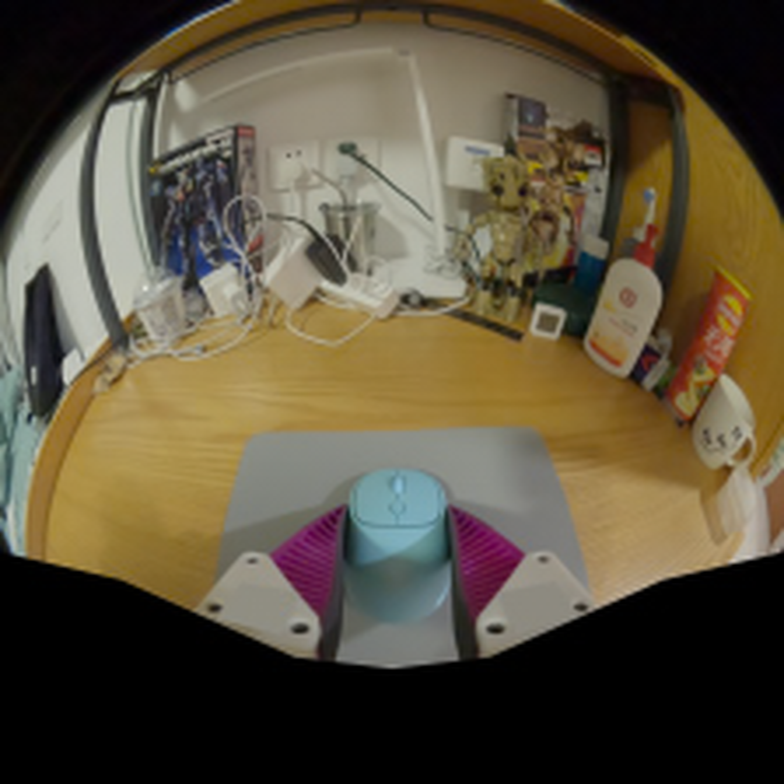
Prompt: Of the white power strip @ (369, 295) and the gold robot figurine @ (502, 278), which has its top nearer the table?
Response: white power strip

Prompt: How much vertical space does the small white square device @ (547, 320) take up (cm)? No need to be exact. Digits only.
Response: 4

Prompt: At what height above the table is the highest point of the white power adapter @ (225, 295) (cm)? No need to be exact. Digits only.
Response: 6

